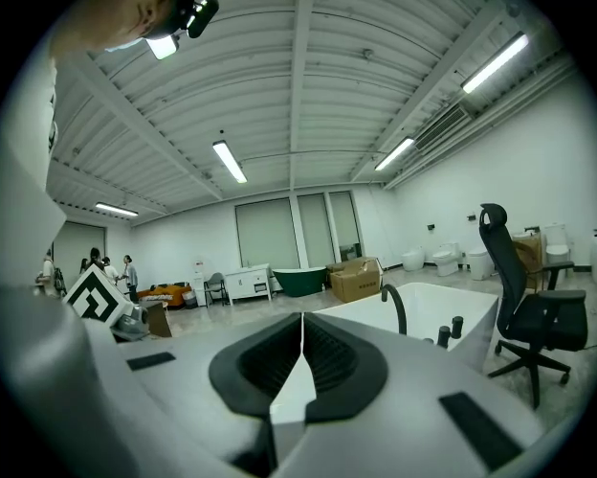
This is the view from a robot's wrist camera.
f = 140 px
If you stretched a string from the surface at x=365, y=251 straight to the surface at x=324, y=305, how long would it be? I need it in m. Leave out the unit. 2.26
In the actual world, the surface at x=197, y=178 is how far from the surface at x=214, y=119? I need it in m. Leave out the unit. 1.36
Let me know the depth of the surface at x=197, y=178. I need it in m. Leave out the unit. 2.44
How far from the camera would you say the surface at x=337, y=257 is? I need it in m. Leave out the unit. 3.92
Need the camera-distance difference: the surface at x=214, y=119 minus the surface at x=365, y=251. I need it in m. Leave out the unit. -2.43
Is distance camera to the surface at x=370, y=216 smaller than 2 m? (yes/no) no
